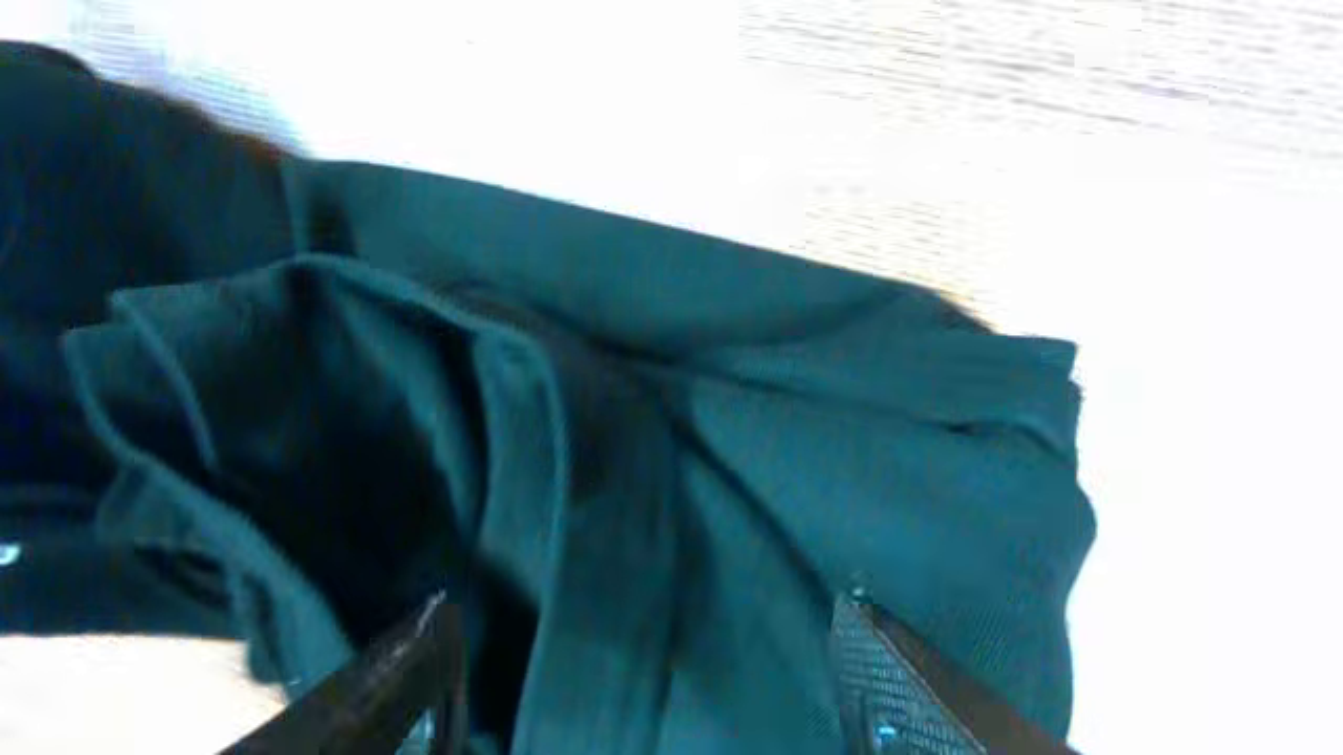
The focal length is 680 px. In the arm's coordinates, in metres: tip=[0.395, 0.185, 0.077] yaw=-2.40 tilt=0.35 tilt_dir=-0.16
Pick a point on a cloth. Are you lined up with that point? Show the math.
Cloth: pixel (385, 384)
Going straight down, the gripper lands at: (723, 494)
Gap right in the picture ~ -0.070 m
Gap up in the picture ~ 0.025 m
Picture right, in the arm's axes = (cos(yaw), sin(yaw)) = (cos(-2.40), sin(-2.40)) = (-0.737, -0.675)
Picture up, in the arm's axes = (-sin(yaw), cos(yaw)) = (0.675, -0.737)
Move = gap right * picture right + gap up * picture up = -0.070 * (-0.737, -0.675) + 0.025 * (0.675, -0.737) = (0.068, 0.029) m
New position = tip + move = (0.395, 0.185) + (0.068, 0.029) = (0.463, 0.214) m
Length of the move = sqrt(0.068**2 + 0.029**2) = 0.074 m
Lined up (within 0.02 m)? 0.074 >= 0.02, so no
